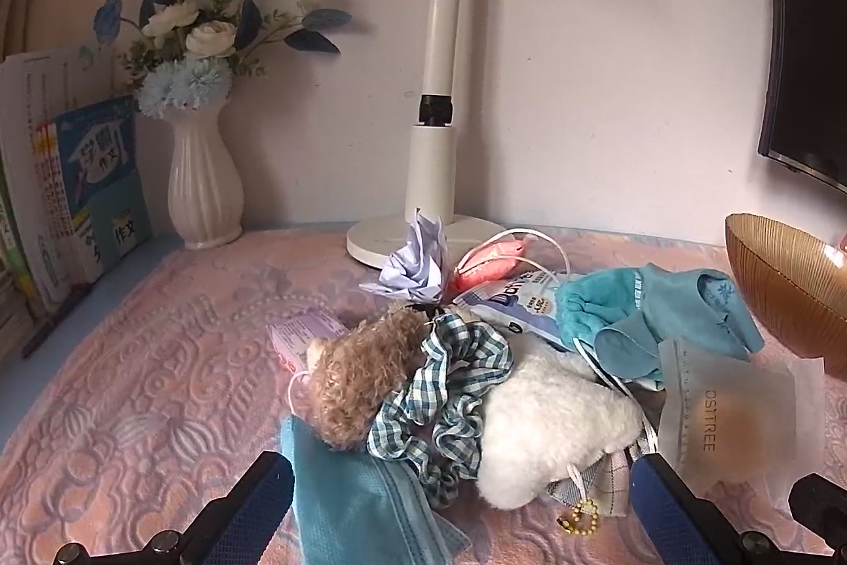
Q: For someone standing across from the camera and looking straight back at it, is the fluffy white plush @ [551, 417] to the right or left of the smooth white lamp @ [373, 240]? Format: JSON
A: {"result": "left"}
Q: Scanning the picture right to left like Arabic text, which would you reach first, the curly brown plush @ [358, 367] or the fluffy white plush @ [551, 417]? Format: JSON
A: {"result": "the fluffy white plush"}
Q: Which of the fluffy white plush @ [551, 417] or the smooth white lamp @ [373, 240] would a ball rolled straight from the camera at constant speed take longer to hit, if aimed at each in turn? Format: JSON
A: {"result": "the smooth white lamp"}
